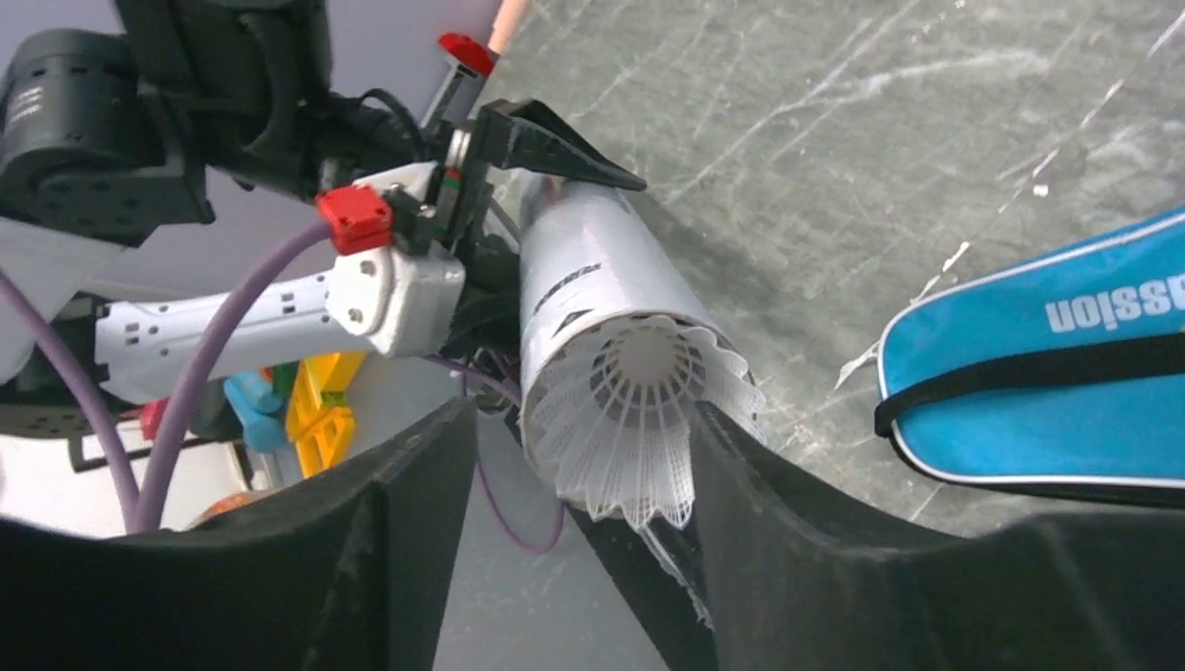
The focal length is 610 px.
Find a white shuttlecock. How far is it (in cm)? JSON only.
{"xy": [619, 387], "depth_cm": 19.7}
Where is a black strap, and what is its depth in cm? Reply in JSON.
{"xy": [1142, 357], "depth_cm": 27.9}
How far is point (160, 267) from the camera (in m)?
0.646
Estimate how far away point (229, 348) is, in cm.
42.6
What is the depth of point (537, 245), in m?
0.255
